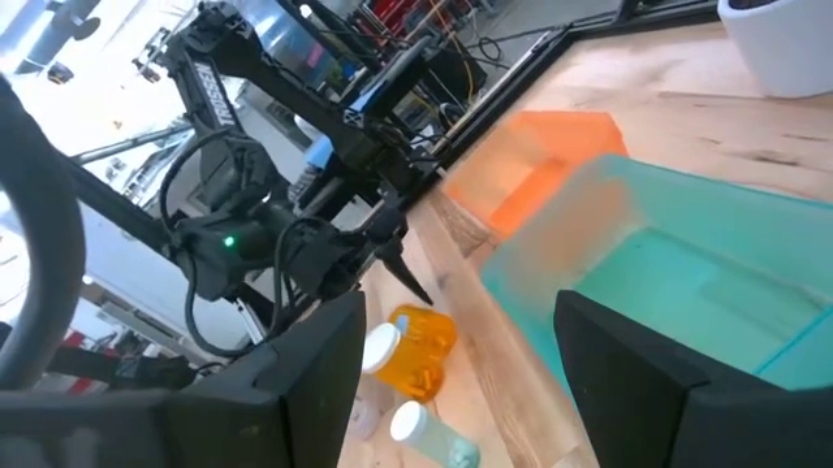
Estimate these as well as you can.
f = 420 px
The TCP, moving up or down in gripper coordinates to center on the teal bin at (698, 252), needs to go 4.8 centimetres down.
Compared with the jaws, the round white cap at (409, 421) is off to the left.
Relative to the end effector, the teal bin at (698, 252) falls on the right.
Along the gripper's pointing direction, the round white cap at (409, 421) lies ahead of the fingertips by 11.1 centimetres.
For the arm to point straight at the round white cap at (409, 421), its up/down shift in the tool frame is 14.7 centimetres down.
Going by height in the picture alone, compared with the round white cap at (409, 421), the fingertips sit higher.
